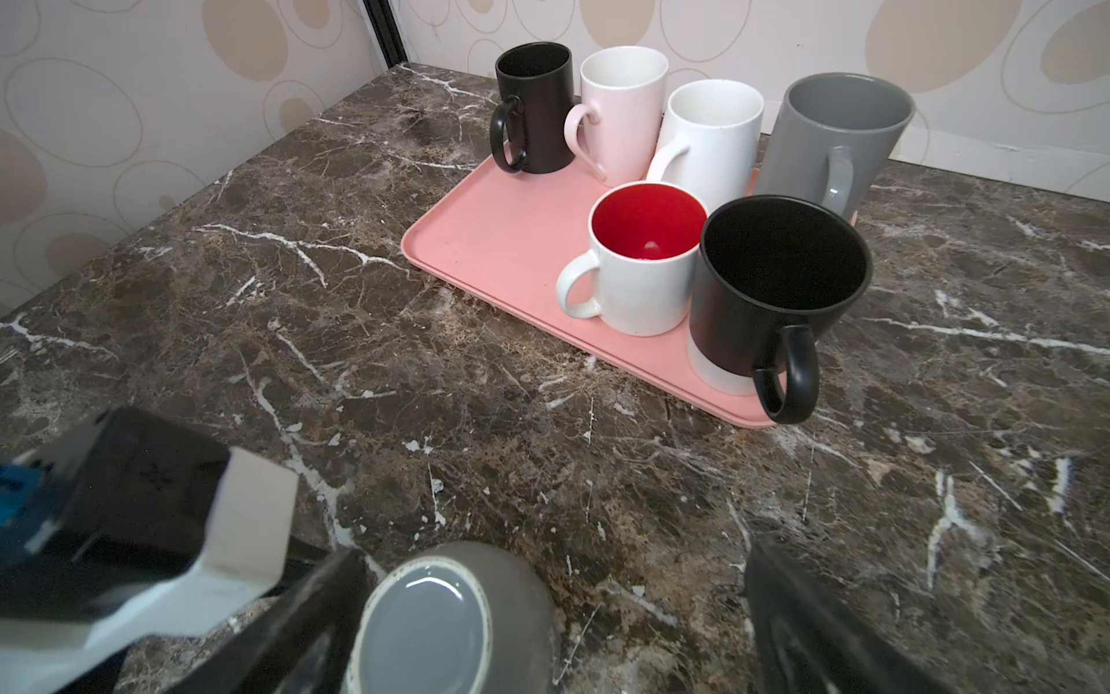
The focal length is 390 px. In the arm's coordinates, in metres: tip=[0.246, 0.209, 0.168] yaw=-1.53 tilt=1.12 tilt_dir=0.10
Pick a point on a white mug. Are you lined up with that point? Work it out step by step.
White mug: pixel (645, 218)
Spot straight below the gripper: (581, 616)
Error right in the picture: about 0.065 m
Error up in the picture: about 0.246 m
Picture right, in the arm's axes = (cos(yaw), sin(yaw)) = (cos(-1.53), sin(-1.53)) = (0.041, -0.999)
Picture up, in the arm's axes = (-sin(yaw), cos(yaw)) = (0.999, 0.041)
Move = error right * picture right + error up * picture up = 0.065 * (0.041, -0.999) + 0.246 * (0.999, 0.041) = (0.248, -0.055) m
Goal = tip + move = (0.246, 0.209) + (0.248, -0.055) = (0.494, 0.154) m
Length of the move = sqrt(0.248^2 + (-0.055)^2) = 0.254 m
Lined up (within 0.02 m)? 0.254 >= 0.02, so no
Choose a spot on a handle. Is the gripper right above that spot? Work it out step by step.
Handle: pixel (788, 408)
Spot straight below the gripper: (581, 616)
Error right in the picture: about 0.113 m
Error up in the picture: about 0.078 m
Picture right, in the arm's axes = (cos(yaw), sin(yaw)) = (cos(-1.53), sin(-1.53)) = (0.041, -0.999)
Picture up, in the arm's axes = (-sin(yaw), cos(yaw)) = (0.999, 0.041)
Move = error right * picture right + error up * picture up = 0.113 * (0.041, -0.999) + 0.078 * (0.999, 0.041) = (0.083, -0.110) m
Goal = tip + move = (0.246, 0.209) + (0.083, -0.110) = (0.329, 0.099) m
Length of the move = sqrt(0.083^2 + (-0.110)^2) = 0.138 m
Lined up (within 0.02 m)? 0.138 >= 0.02, so no
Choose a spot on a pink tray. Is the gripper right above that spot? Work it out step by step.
Pink tray: pixel (499, 237)
Spot straight below the gripper: (581, 616)
Error right in the picture: about -0.071 m
Error up in the picture: about 0.306 m
Picture right, in the arm's axes = (cos(yaw), sin(yaw)) = (cos(-1.53), sin(-1.53)) = (0.041, -0.999)
Picture up, in the arm's axes = (-sin(yaw), cos(yaw)) = (0.999, 0.041)
Move = error right * picture right + error up * picture up = -0.071 * (0.041, -0.999) + 0.306 * (0.999, 0.041) = (0.303, 0.083) m
Goal = tip + move = (0.246, 0.209) + (0.303, 0.083) = (0.549, 0.292) m
Length of the move = sqrt(0.303^2 + 0.083^2) = 0.314 m
Lined up (within 0.02 m)? 0.314 >= 0.02, so no
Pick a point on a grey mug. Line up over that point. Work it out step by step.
Grey mug: pixel (846, 114)
Spot straight below the gripper: (581, 616)
Error right in the picture: about 0.219 m
Error up in the picture: about 0.290 m
Picture right, in the arm's axes = (cos(yaw), sin(yaw)) = (cos(-1.53), sin(-1.53)) = (0.041, -0.999)
Picture up, in the arm's axes = (-sin(yaw), cos(yaw)) = (0.999, 0.041)
Move = error right * picture right + error up * picture up = 0.219 * (0.041, -0.999) + 0.290 * (0.999, 0.041) = (0.299, -0.207) m
Goal = tip + move = (0.246, 0.209) + (0.299, -0.207) = (0.545, 0.002) m
Length of the move = sqrt(0.299^2 + (-0.207)^2) = 0.364 m
Lined up already (within 0.02 m)? 0.364 >= 0.02, so no
